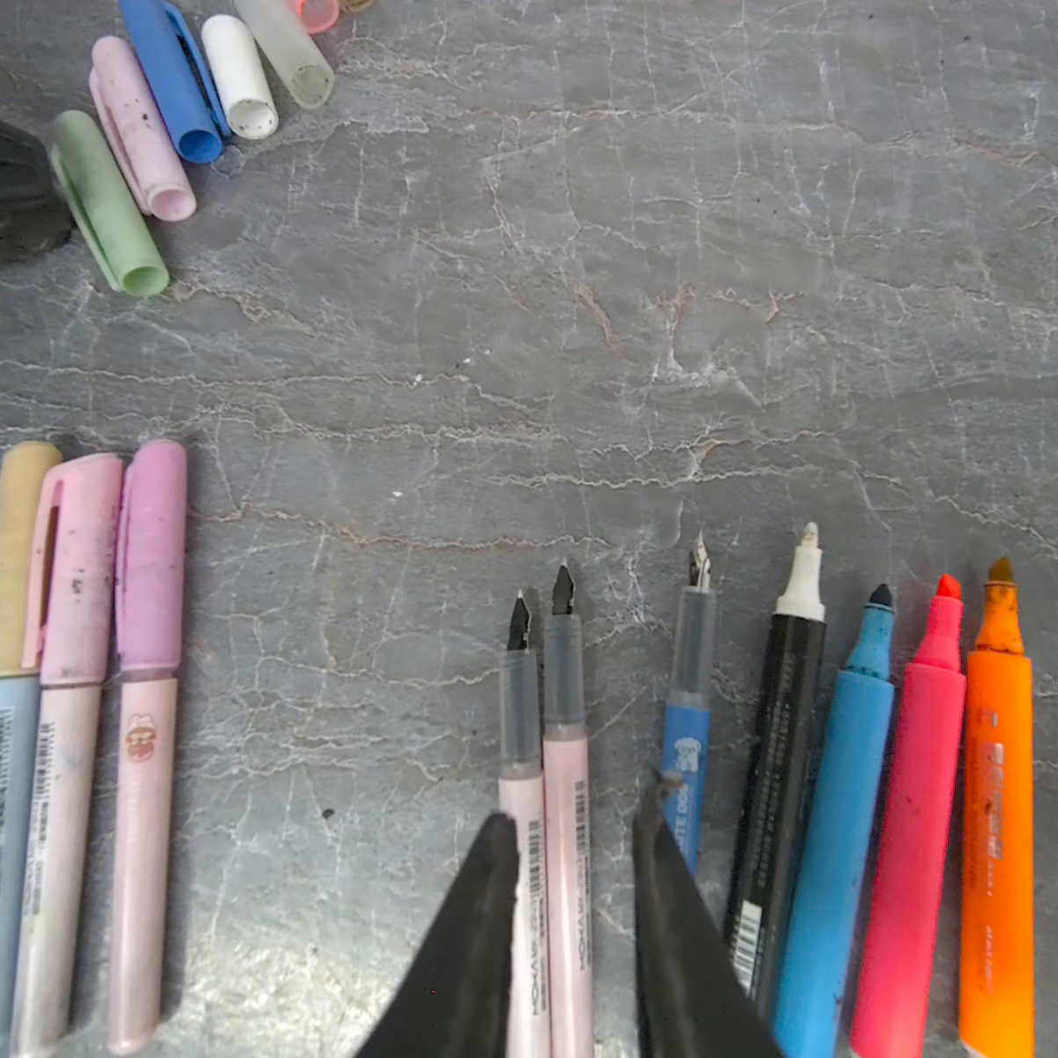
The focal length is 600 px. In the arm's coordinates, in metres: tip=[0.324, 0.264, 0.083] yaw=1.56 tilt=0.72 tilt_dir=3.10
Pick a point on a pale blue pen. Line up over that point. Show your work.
Pale blue pen: at (858, 733)
Where the gripper would land: (560, 787)
Offset right in the image ~ 0.078 m
Offset up in the image ~ 0.014 m
Image right, in the arm's axes = (cos(yaw), sin(yaw)) = (cos(1.56), sin(1.56)) = (0.011, 1.000)
Image up, in the arm's axes = (-sin(yaw), cos(yaw)) = (-1.000, 0.011)
Move = offset right * image right + offset up * image up = 0.078 * (0.011, 1.000) + 0.014 * (-1.000, 0.011) = (-0.013, 0.078) m
Goal = tip + move = (0.324, 0.264) + (-0.013, 0.078) = (0.311, 0.342) m
Distance to move = sqrt((-0.013)**2 + 0.078**2) = 0.079 m
Already lined up (within 0.02 m)? 0.079 >= 0.02, so no
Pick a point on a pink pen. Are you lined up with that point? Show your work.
Pink pen: at (905, 949)
Where the gripper would land: (560, 787)
Offset right in the image ~ 0.084 m
Offset up in the image ~ -0.033 m
Image right, in the arm's axes = (cos(yaw), sin(yaw)) = (cos(1.56), sin(1.56)) = (0.011, 1.000)
Image up, in the arm's axes = (-sin(yaw), cos(yaw)) = (-1.000, 0.011)
Move = offset right * image right + offset up * image up = 0.084 * (0.011, 1.000) + (-0.033) * (-1.000, 0.011) = (0.034, 0.084) m
Goal = tip + move = (0.324, 0.264) + (0.034, 0.084) = (0.358, 0.348) m
Distance to move = sqrt(0.034**2 + 0.084**2) = 0.091 m
Lined up (within 0.02 m)? 0.091 >= 0.02, so no
